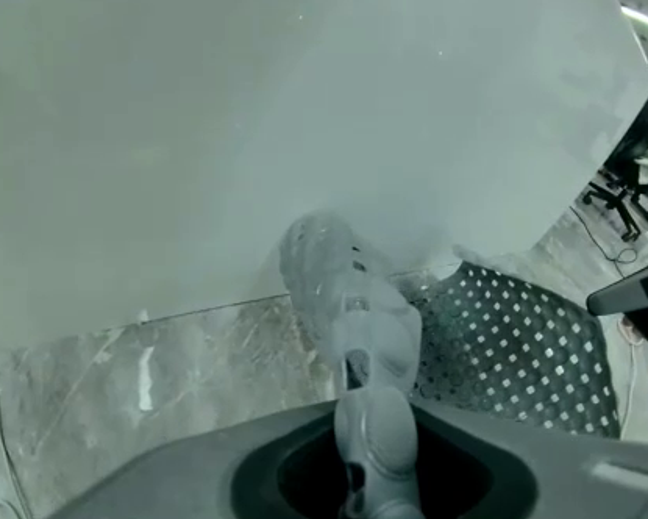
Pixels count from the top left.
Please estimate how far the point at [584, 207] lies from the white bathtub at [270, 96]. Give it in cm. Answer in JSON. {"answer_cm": 188.0}
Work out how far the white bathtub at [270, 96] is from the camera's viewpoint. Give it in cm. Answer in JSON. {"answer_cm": 17.8}
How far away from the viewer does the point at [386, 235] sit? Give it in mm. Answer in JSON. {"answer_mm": 349}
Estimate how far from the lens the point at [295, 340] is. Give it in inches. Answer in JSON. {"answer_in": 13.2}
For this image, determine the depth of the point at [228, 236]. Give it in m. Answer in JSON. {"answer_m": 0.279}
